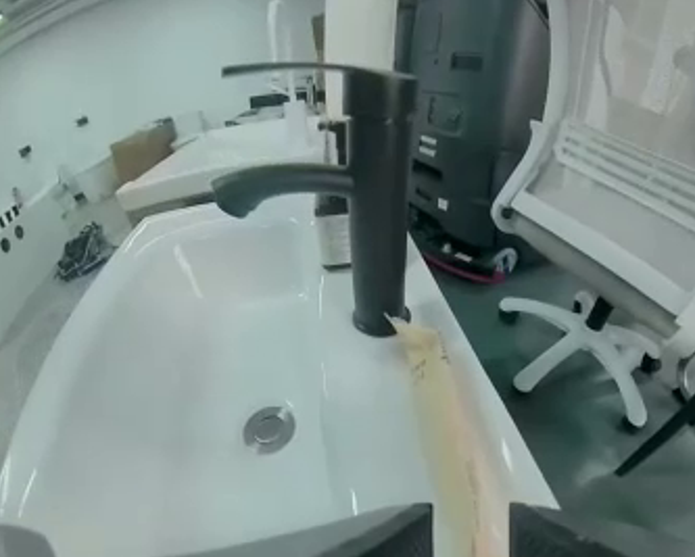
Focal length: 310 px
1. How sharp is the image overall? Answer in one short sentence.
The image is somewhat soft and blurry.
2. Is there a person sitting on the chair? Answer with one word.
No
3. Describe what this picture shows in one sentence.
A wrist or gripper camera looks down at a white sink with a dark faucet and a pale yellowish strip lying on its rim, with a white office chair on a green floor to the right.
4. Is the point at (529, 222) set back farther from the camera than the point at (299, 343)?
Yep.
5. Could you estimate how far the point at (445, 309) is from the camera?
25.4 centimeters.
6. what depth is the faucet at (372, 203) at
19.6 centimeters.
